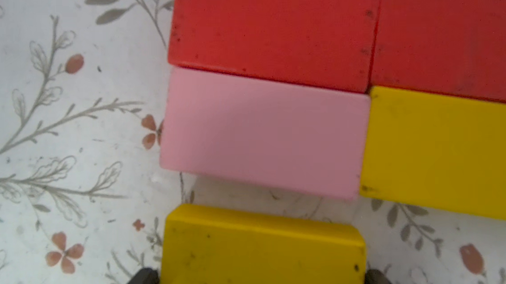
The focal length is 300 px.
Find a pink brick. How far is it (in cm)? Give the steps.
Pixel: (267, 133)
Endpoints: (165, 119), (363, 148)
Size in the image = √((363 - 165)² + (148 - 119)²) = 200 px
Actual size ≈ 6.0 cm
Depth = focal length · actual size / size in the image = 300 · 6.0 / 200 = 9.0 cm
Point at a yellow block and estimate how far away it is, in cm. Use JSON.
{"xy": [259, 274], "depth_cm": 8.8}
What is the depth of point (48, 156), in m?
0.11
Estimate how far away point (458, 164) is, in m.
0.09
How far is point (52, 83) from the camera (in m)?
0.11
